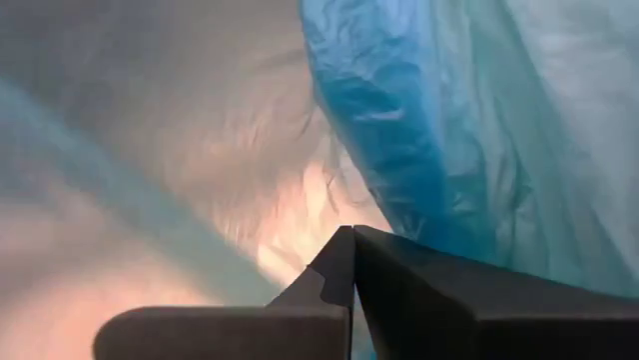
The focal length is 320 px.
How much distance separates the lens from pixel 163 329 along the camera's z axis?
0.04 meters

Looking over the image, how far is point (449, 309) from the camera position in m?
0.05

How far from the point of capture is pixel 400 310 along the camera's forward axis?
66 mm

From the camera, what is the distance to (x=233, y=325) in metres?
0.04

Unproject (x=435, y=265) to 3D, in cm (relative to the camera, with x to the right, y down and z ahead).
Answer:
(2.3, 1.7, 6.4)

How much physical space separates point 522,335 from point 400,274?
27mm

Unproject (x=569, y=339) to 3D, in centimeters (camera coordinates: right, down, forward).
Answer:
(3.1, 2.0, 4.0)

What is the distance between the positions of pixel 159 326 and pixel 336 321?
0.79 inches

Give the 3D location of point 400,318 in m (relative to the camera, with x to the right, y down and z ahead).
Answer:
(0.016, 0.028, 0.066)

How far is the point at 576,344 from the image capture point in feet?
0.13

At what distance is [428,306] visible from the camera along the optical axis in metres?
0.05

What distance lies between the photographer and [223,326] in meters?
0.04

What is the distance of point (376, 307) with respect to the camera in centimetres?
8.0

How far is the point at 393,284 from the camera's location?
6.9 centimetres
